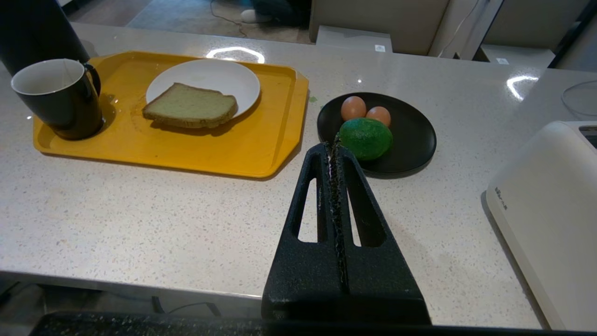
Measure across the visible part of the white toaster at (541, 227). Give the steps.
Real size ≈ 20.8 cm
Edges: (541, 129), (541, 310)
Apparent size = 310 - 129 = 181 px
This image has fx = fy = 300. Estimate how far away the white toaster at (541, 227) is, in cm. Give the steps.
Distance from the camera = focal length * real size / apparent size = 300 * 20.8 / 181 = 34.5 cm
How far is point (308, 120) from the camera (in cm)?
55.2
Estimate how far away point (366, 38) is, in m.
1.974
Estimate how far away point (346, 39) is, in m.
1.938
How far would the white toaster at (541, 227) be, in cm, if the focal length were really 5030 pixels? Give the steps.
Distance from the camera = focal length * real size / apparent size = 5030 * 20.8 / 181 = 578.0 cm
